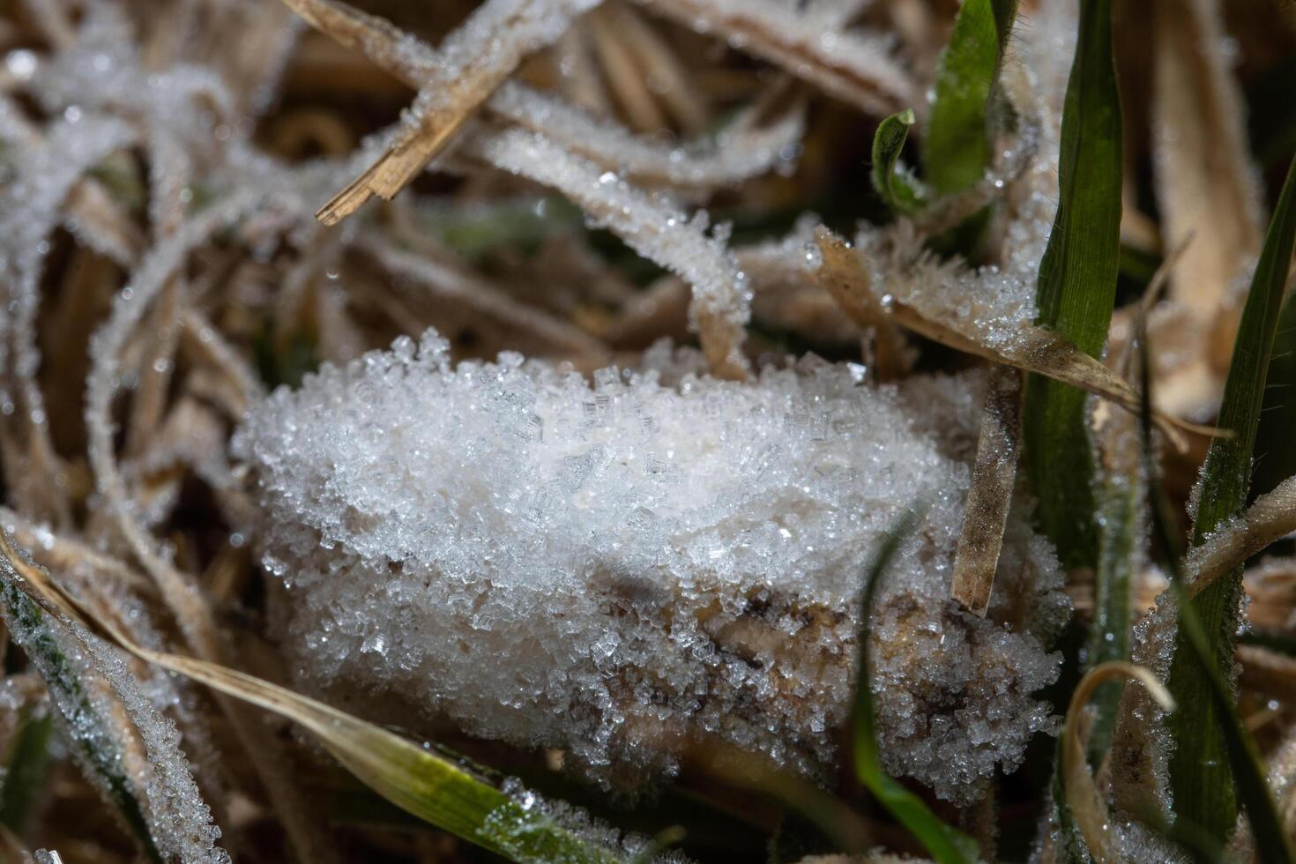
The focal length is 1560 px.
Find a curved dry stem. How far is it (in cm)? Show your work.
Pixel: (1017, 355)
Opposite edges: (819, 270), (1216, 433)
Size in pixels = sqrt((1216 - 819)**2 + (433 - 270)**2) = 429 px
Real size ~ 2.0 cm
Distance = focal length * real size / size in pixels = 1560 * 2.0 / 429 = 7.3 cm
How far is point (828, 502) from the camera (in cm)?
6.9
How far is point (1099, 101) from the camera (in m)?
0.069
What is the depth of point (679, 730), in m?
0.068
